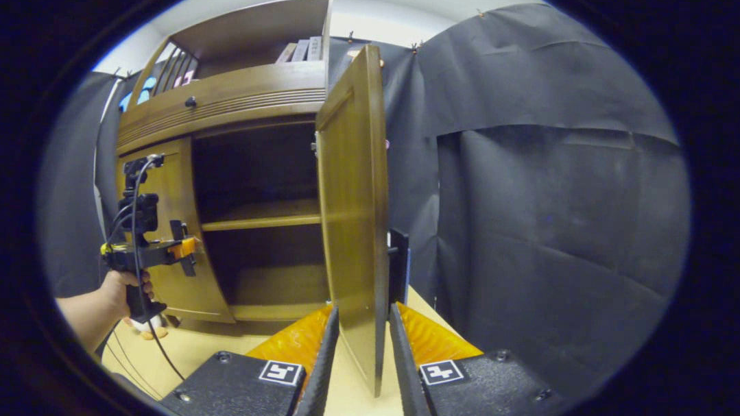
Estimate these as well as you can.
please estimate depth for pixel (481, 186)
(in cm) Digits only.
74.0
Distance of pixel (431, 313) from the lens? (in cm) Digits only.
59.4
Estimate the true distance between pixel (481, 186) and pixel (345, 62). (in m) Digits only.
0.986
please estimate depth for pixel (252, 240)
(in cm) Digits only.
74.7
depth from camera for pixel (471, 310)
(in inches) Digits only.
31.7
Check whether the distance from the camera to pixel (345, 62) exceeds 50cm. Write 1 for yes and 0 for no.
1
